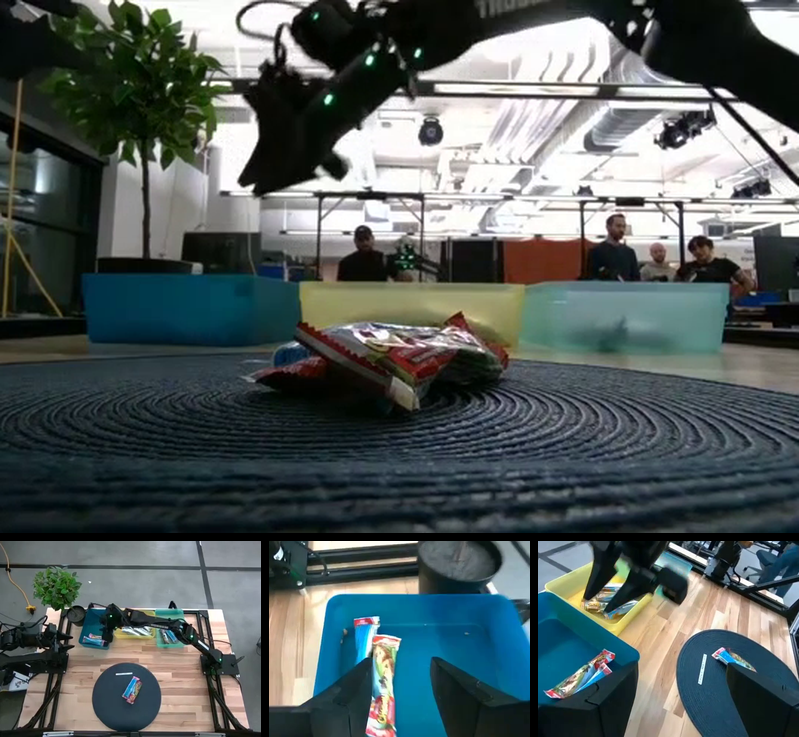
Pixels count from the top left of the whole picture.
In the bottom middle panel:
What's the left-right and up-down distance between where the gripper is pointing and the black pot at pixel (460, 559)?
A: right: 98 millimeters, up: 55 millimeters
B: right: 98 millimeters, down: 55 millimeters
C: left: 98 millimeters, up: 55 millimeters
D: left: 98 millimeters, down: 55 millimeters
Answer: A
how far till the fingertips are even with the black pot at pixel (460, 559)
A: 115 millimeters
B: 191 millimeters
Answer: B
